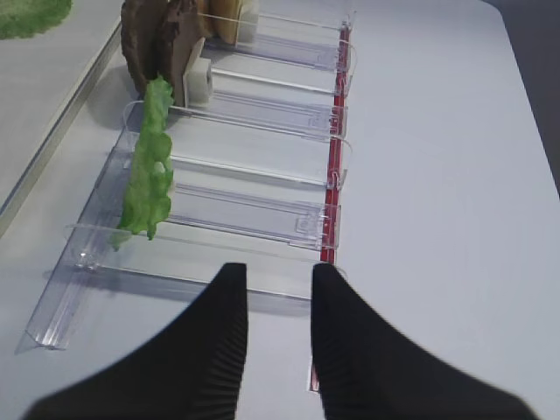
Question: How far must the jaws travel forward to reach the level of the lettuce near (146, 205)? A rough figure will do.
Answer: 13 centimetres

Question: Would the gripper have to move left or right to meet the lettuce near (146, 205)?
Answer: Left

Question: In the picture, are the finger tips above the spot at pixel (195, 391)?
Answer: Yes

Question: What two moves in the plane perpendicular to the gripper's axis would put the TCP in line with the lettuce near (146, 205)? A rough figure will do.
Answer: Left: 8 centimetres, then down: 3 centimetres

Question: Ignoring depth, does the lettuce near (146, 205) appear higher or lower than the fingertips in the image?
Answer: Higher

